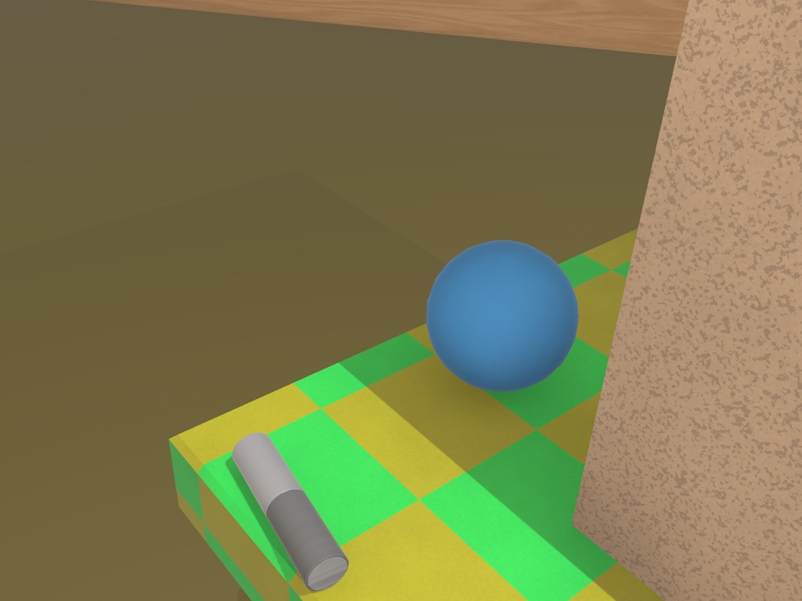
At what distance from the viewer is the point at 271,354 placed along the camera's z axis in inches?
68.78

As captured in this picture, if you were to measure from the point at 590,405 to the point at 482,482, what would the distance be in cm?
4.6

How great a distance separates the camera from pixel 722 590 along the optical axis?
17.2 centimetres

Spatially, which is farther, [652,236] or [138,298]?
[138,298]

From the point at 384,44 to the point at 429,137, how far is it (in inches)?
39.33

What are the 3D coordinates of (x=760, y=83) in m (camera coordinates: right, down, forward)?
(0.056, -0.034, 0.131)

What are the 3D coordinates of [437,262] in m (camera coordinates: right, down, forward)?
(0.090, -0.094, 2.084)

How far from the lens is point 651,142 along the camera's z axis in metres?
2.780

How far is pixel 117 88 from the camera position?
9.811ft

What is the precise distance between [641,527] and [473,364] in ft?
0.201

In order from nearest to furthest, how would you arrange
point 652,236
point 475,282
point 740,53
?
1. point 740,53
2. point 652,236
3. point 475,282

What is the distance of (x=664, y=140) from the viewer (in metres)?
0.148

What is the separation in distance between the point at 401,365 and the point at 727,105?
138 mm

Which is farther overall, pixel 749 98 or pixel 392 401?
pixel 392 401

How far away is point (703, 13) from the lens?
13.4 cm

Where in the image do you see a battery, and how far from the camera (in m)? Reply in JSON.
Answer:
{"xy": [290, 512], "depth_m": 0.190}

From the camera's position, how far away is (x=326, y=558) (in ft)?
0.590

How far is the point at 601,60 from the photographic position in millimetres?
3492
